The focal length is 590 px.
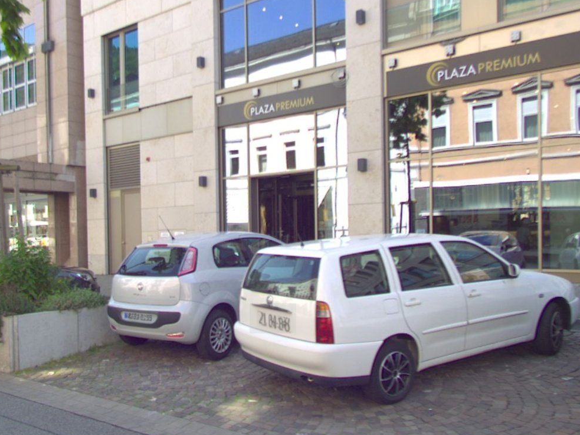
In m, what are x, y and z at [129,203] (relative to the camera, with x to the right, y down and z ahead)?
(-5.23, -0.47, 18.70)

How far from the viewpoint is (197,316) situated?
679 cm

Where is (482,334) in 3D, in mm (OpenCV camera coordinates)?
(1869, 1134, 6097)

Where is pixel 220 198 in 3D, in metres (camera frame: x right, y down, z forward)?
(-1.97, -0.52, 16.54)

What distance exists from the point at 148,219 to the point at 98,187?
8.66 ft

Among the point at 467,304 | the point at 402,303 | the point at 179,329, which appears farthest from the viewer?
the point at 179,329

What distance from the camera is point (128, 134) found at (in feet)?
60.8

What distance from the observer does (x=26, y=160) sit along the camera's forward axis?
835 inches

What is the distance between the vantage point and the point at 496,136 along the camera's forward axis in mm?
36095

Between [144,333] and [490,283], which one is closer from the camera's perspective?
[490,283]

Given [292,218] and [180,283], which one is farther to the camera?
[292,218]

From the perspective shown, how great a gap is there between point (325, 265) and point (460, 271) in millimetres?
1612

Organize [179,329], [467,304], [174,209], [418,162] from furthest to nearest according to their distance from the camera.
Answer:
[174,209], [418,162], [179,329], [467,304]

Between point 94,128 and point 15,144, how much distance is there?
4498mm

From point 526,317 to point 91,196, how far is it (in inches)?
616

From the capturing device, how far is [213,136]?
16493mm

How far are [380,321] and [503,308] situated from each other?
5.27 ft

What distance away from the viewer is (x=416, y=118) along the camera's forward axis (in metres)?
23.2

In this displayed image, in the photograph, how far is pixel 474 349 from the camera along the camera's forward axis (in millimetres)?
5955

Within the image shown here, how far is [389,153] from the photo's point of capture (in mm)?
13986

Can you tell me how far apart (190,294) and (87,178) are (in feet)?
46.3

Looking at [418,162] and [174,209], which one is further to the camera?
[174,209]

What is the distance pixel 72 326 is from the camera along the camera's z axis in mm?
7423
